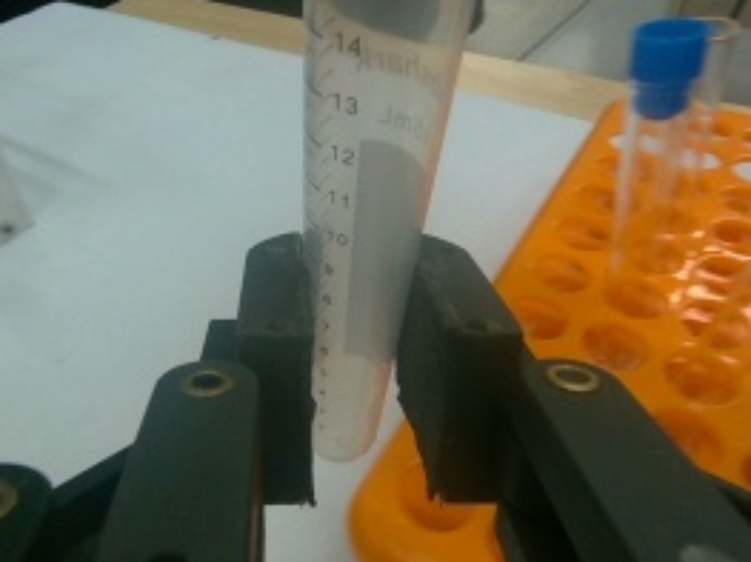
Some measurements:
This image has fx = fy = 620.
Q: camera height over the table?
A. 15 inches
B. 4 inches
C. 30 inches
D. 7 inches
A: D. 7 inches
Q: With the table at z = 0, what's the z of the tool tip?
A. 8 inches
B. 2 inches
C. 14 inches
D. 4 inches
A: D. 4 inches
